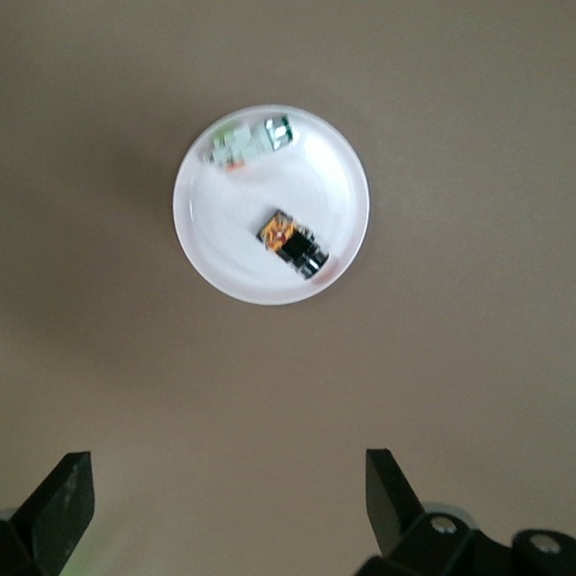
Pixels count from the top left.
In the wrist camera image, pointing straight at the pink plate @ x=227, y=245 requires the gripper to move up.
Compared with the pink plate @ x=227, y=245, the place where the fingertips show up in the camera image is lower.
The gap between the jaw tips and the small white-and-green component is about 302 mm.
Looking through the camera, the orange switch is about 434 mm away.
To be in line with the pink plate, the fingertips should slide 18 mm left.
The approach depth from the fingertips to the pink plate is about 309 mm.
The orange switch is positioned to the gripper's right.
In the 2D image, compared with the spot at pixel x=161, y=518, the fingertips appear higher.
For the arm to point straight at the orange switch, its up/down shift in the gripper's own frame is 72 mm up.
